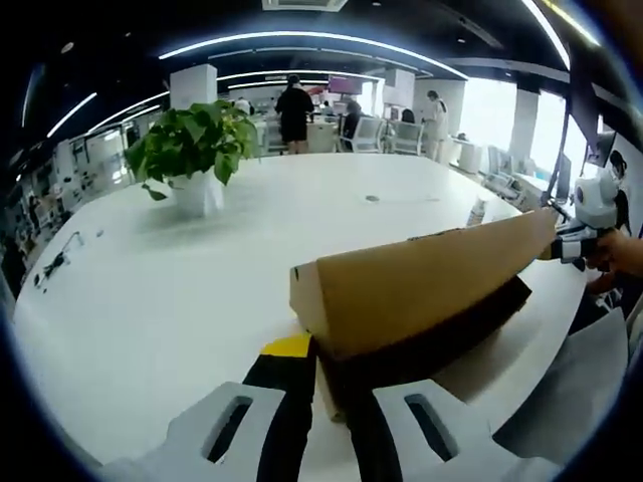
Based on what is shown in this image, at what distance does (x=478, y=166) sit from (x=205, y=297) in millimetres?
5230

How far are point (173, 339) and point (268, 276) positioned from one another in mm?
189

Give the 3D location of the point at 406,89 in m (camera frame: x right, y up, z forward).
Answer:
(2.214, 4.308, 4.717)

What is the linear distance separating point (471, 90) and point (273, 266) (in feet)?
19.926

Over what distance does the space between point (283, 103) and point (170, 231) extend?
2503 millimetres

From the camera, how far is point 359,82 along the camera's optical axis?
270.2 cm

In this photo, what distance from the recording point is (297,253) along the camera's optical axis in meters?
0.386

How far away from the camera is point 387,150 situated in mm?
3046

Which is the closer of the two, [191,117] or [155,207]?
[191,117]

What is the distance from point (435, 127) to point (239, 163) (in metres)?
3.300

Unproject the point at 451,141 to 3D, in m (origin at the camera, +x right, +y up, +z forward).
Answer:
(2.526, 2.034, 3.530)

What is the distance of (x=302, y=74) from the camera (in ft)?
16.056

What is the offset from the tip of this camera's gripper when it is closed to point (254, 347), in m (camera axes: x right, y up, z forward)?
(-0.091, -0.085, 0.104)

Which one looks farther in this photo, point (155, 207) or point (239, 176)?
point (239, 176)

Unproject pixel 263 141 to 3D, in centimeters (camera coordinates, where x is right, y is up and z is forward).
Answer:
(-97.6, 145.8, 280.9)

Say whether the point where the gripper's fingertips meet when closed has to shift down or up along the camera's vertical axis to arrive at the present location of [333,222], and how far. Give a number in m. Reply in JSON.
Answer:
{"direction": "up", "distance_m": 0.089}

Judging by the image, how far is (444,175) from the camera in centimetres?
90.1

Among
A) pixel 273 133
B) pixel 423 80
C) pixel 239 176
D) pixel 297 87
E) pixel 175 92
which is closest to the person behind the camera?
pixel 239 176

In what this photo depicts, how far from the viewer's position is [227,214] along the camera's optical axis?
50.0cm

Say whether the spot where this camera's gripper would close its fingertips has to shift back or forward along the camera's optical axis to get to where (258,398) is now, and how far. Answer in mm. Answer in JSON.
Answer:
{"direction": "back", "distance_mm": 72}

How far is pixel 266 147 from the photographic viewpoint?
2833 millimetres

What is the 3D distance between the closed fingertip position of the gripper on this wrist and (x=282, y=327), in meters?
0.161

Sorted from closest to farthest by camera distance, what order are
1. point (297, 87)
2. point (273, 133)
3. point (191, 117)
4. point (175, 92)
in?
point (191, 117) → point (297, 87) → point (273, 133) → point (175, 92)

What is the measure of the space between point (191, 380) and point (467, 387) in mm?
342

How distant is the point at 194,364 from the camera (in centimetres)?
19.3

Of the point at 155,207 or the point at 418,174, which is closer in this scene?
the point at 155,207

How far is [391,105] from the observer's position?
10.098 feet
